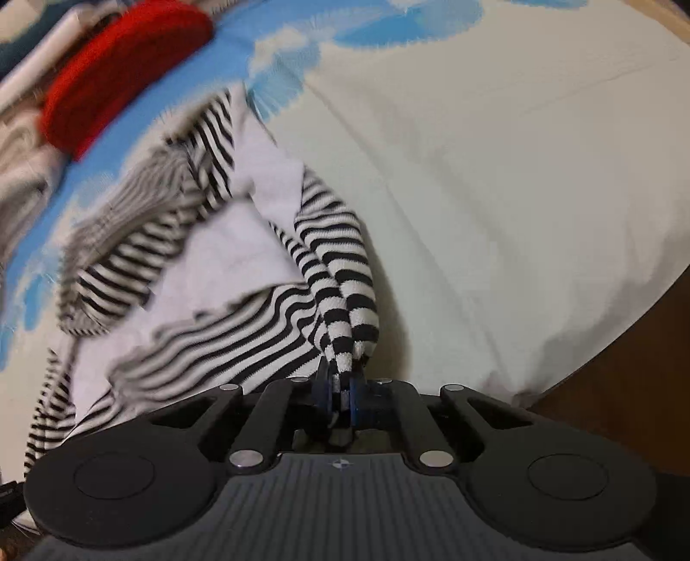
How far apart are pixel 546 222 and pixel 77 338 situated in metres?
0.54

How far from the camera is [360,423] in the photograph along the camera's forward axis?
3.64 inches

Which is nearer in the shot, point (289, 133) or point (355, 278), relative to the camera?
point (355, 278)

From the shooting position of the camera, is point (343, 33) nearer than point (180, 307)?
No

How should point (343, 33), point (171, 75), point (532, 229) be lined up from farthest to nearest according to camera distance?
point (171, 75)
point (343, 33)
point (532, 229)

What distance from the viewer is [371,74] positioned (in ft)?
1.07

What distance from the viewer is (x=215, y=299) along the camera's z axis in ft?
0.86

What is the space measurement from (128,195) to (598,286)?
446 millimetres

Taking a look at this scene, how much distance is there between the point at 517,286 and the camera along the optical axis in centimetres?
19.1

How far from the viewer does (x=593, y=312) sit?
6.50 inches

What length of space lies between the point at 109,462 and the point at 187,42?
3.190ft

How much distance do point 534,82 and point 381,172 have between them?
0.21 metres

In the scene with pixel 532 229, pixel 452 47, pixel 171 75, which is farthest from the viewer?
pixel 171 75

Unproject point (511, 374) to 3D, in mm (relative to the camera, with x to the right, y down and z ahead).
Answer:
(102, 52, 173)

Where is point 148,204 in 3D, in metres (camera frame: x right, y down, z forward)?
(-0.205, -0.090, 0.287)

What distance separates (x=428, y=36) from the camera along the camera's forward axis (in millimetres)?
330

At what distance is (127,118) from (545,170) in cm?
92.5

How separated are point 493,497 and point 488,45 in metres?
0.45

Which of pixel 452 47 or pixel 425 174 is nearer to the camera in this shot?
pixel 425 174

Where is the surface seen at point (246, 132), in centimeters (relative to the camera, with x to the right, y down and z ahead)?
(-11.2, -18.3, 33.3)

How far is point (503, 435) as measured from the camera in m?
0.06

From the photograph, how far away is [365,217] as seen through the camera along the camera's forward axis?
250 millimetres

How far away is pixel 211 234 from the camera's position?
29.2 centimetres
